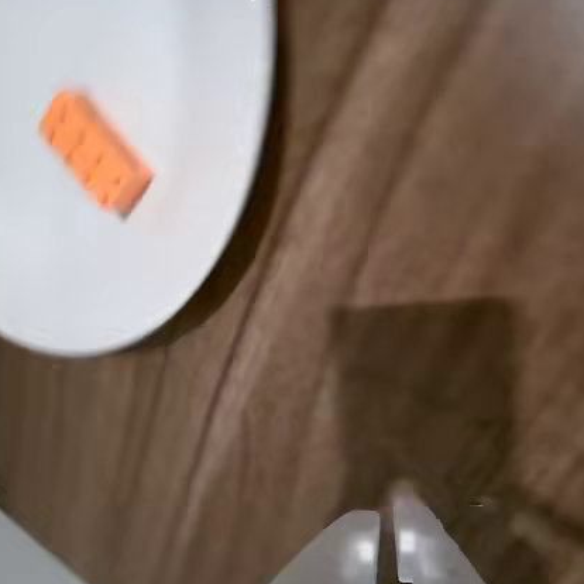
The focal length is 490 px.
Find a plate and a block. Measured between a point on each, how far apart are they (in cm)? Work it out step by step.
Plate: at (185, 232), depth ≈ 15.7 cm
Block: at (96, 154), depth ≈ 16.3 cm
Difference across the image ≈ 4.1 cm
Depth difference = 16.3 − 15.7 = 0.6 cm
Distance = √(difference across the image² + depth difference²) = √(4.1² + 0.6²) = 4.1 cm
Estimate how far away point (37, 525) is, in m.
0.279
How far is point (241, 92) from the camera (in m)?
0.134
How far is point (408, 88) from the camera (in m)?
0.136
